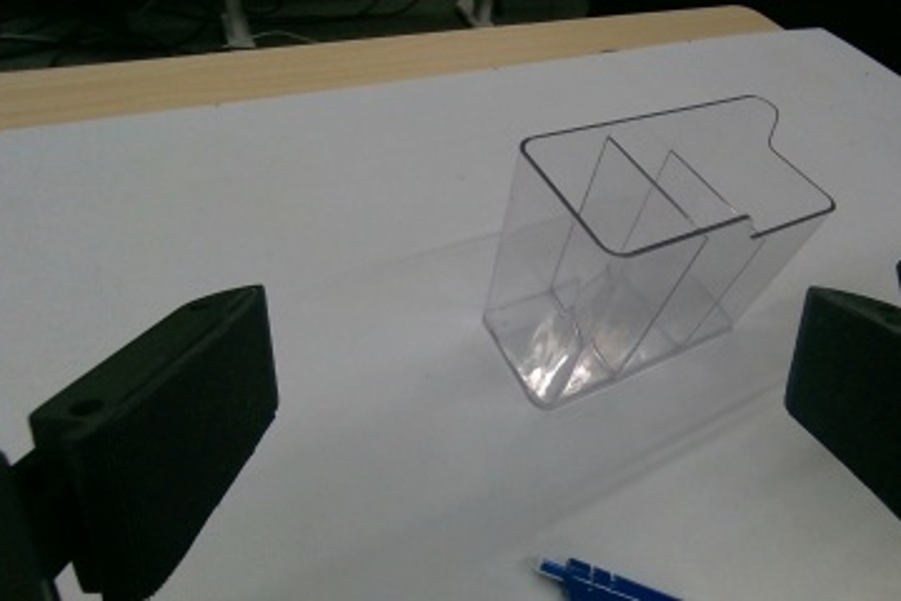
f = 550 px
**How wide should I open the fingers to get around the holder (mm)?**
147 millimeters

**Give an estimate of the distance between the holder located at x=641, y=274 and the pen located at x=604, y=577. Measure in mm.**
111 millimeters

